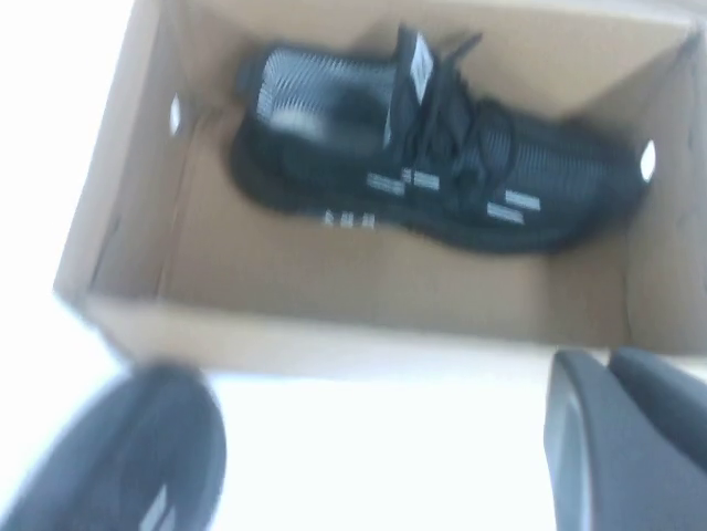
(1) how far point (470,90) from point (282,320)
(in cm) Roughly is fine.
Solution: 20
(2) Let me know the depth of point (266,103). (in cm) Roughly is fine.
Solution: 40
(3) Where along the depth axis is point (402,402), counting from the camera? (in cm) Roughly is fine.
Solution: 41
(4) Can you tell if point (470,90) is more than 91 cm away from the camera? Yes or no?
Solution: No
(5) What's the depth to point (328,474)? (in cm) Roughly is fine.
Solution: 39
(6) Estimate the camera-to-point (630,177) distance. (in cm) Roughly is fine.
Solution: 42
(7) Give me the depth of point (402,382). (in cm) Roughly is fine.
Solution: 40
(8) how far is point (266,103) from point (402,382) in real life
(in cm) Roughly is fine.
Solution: 19
